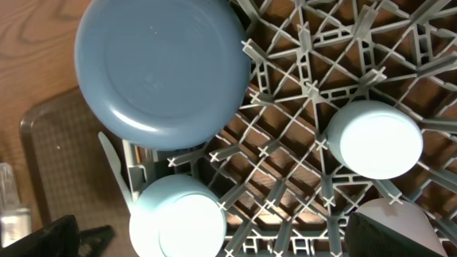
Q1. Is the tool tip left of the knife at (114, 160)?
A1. No

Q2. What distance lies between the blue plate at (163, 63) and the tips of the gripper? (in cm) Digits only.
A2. 19.5

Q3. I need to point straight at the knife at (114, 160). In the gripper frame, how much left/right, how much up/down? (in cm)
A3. 17.2 to the left, 13.8 down

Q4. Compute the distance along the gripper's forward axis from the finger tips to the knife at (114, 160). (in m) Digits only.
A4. 0.310

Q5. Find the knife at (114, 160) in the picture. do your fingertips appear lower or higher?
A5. Lower

